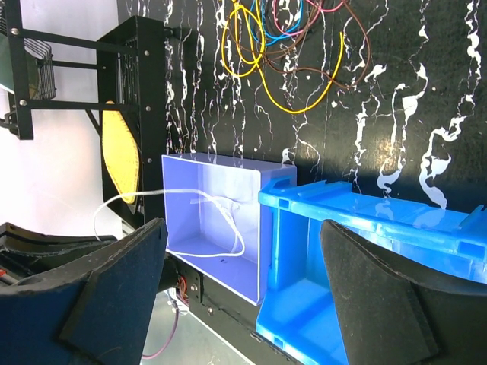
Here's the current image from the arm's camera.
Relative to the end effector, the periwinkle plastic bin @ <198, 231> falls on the left.
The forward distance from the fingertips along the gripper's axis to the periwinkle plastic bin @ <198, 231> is 21 cm.
